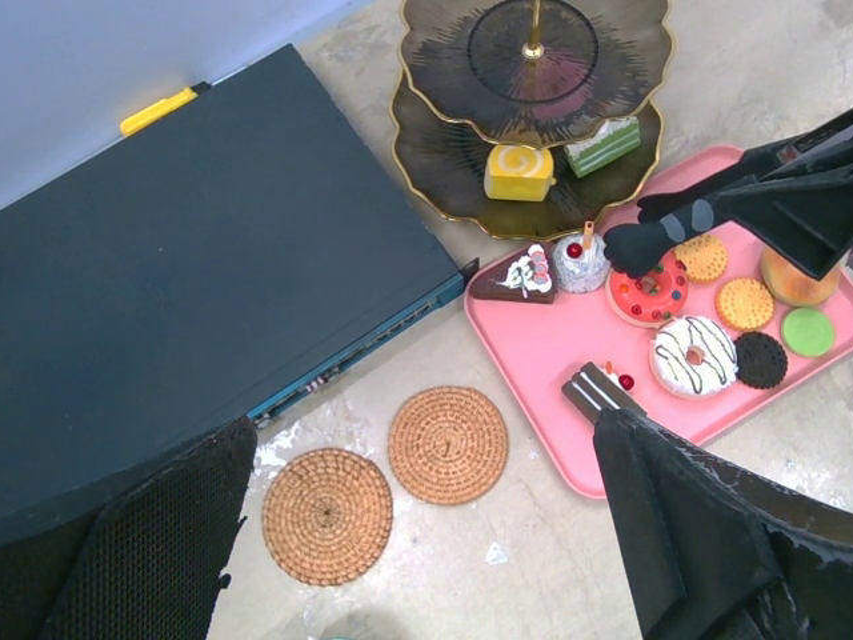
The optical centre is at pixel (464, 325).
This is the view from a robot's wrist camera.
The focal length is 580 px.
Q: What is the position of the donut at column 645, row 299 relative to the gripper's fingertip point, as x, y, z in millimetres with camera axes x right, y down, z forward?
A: (159, -47, 330)
